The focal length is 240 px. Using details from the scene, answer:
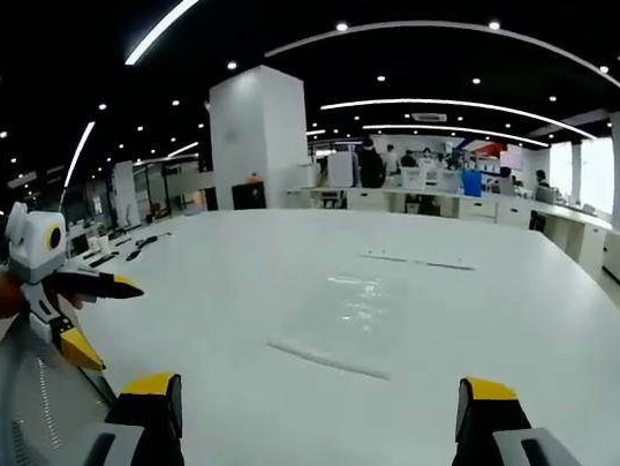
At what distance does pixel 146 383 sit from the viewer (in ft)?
0.223

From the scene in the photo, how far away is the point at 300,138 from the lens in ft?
10.350

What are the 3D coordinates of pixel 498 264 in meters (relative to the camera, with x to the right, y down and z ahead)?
(0.496, 0.067, 0.498)

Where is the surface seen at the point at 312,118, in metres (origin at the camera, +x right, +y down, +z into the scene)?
(0.051, -2.789, 5.433)

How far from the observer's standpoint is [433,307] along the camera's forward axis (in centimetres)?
35.7

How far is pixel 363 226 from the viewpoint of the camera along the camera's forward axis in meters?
0.935

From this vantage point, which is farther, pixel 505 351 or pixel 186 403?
pixel 505 351

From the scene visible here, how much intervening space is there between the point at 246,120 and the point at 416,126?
4453 millimetres

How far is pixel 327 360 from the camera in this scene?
0.269 meters

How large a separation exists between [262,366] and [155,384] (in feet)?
0.722

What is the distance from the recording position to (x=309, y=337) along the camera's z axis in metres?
0.317

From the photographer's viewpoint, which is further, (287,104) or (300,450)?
(287,104)

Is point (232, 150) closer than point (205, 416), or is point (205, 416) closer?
point (205, 416)

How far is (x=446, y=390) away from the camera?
0.193 meters

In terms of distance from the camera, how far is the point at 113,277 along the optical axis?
0.235 metres

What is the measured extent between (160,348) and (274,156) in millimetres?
2702

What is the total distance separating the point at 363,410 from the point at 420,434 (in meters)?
0.065
